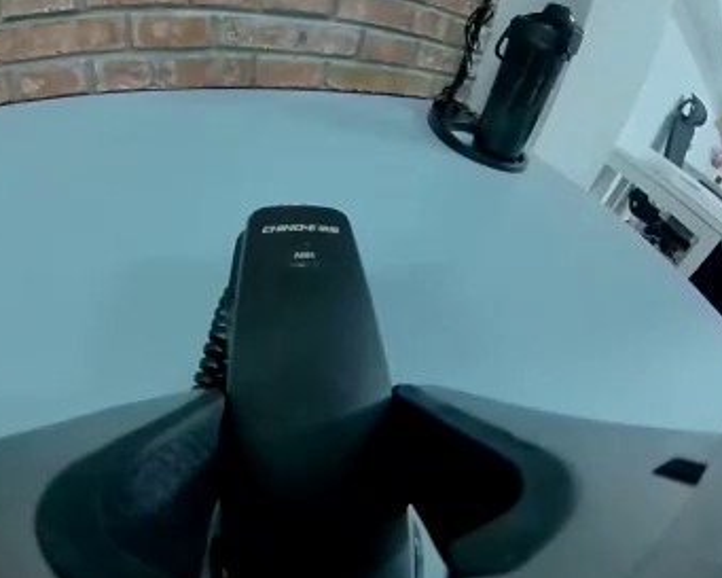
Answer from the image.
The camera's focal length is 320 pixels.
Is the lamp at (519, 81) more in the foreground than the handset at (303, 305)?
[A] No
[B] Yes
[A] No

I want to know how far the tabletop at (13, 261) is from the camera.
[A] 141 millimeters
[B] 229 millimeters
[A] 141 millimeters

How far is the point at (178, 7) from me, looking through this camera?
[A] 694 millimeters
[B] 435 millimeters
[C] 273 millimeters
[C] 273 millimeters

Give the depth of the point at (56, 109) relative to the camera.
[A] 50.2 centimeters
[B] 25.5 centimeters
[B] 25.5 centimeters

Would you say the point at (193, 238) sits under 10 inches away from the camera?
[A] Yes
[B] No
[A] Yes

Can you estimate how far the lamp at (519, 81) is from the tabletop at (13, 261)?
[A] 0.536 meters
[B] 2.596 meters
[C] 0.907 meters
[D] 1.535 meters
[A] 0.536 meters

